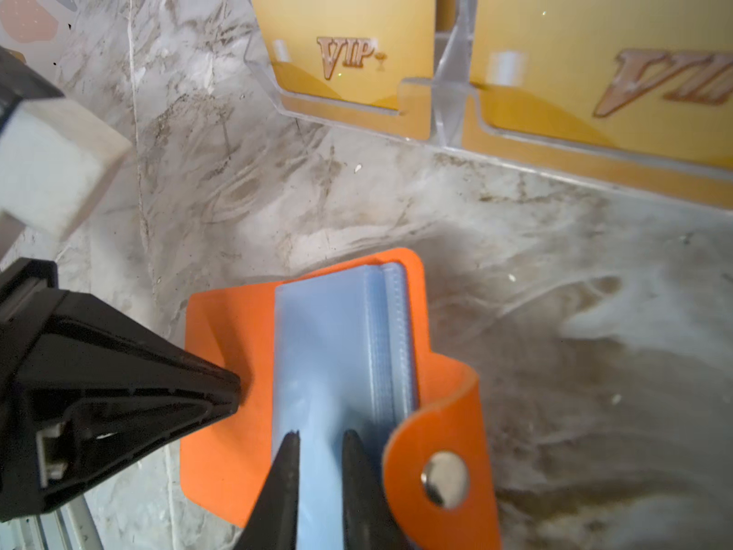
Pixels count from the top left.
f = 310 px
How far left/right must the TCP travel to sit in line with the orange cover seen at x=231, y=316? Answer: 4.5cm to the left, more or less.
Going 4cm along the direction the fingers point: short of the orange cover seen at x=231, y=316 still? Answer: Yes
